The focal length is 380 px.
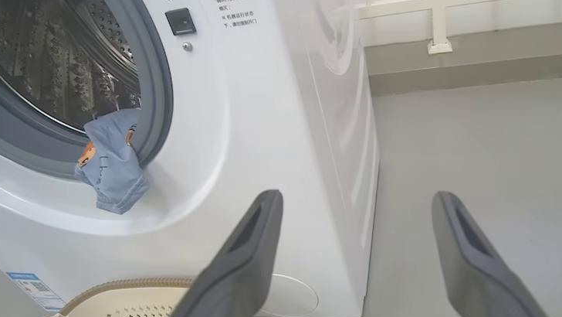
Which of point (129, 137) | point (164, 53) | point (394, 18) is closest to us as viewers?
point (164, 53)

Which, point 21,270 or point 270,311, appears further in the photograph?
point 21,270

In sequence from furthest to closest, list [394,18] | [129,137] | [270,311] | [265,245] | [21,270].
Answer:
[394,18] → [21,270] → [270,311] → [129,137] → [265,245]

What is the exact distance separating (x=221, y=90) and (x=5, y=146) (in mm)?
342

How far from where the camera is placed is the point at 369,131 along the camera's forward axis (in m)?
0.763

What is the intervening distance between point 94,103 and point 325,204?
546 millimetres

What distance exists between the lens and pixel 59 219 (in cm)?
59.4

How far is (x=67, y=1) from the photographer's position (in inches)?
31.95

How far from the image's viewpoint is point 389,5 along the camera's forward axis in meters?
1.177

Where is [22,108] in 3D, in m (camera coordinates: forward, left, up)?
(0.601, 0.365, 0.070)

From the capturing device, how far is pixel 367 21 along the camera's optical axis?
4.309ft

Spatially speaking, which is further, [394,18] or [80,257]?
[394,18]

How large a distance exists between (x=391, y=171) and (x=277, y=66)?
586mm

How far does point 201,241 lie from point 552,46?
44.67 inches

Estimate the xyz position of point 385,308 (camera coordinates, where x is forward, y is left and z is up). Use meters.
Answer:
(0.585, -0.168, -0.245)

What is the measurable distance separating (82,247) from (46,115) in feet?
0.664

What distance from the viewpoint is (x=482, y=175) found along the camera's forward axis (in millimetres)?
763

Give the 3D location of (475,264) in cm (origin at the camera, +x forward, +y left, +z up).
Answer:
(7.5, -4.2, -2.3)

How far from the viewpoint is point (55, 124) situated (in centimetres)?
61.5

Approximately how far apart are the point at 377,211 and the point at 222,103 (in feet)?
1.572

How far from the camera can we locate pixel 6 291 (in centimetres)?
90.7

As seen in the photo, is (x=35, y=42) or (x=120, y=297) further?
(x=35, y=42)

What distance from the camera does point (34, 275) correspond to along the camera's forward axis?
69.7cm
